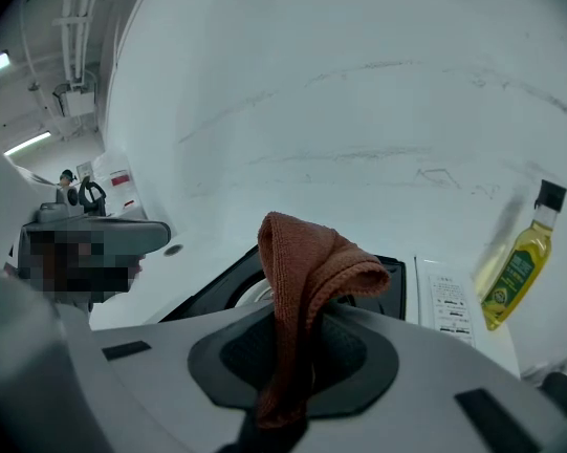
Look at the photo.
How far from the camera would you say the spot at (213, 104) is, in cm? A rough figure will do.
It's roughly 27 cm from the lens.

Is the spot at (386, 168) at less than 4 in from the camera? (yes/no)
No

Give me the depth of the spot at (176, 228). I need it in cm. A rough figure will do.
70 cm, roughly.

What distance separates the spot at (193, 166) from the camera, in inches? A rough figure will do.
Roughly 16 in from the viewpoint.

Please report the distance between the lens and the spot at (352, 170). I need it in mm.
The depth is 192 mm.

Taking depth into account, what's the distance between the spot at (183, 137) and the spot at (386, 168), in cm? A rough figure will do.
The distance is about 48 cm.

